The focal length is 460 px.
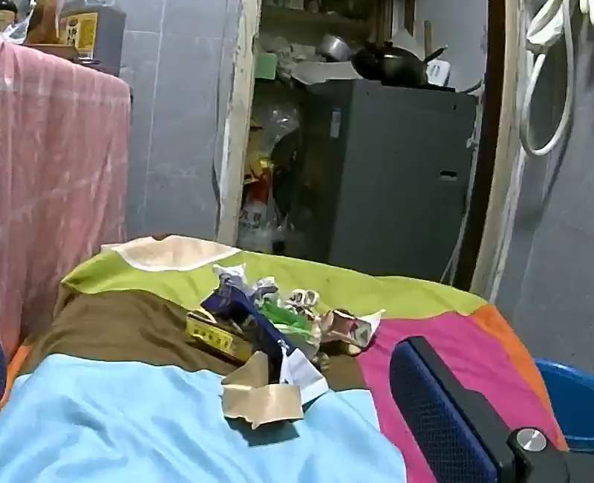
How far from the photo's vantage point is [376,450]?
266 mm

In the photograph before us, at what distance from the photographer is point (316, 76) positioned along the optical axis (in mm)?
2059

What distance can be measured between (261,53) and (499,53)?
1203mm

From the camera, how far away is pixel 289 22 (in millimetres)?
2082

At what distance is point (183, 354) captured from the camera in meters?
0.339

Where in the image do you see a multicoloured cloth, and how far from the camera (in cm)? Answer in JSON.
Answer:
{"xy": [161, 461], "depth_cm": 23.7}

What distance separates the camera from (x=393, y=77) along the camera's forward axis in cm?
154.4

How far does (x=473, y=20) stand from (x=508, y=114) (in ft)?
2.111

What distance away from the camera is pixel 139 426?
25.8 centimetres

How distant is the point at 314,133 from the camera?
164.0 centimetres

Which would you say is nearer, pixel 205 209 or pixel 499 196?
pixel 205 209

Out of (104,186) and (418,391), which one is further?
(104,186)

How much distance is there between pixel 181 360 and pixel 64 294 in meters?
0.142

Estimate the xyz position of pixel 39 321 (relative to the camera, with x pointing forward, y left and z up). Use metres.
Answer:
(0.427, 0.271, -0.091)

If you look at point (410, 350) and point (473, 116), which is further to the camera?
point (473, 116)

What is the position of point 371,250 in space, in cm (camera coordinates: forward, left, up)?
(146.5, -24.3, -3.1)

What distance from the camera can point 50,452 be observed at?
212mm

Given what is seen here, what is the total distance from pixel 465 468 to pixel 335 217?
1.335 m
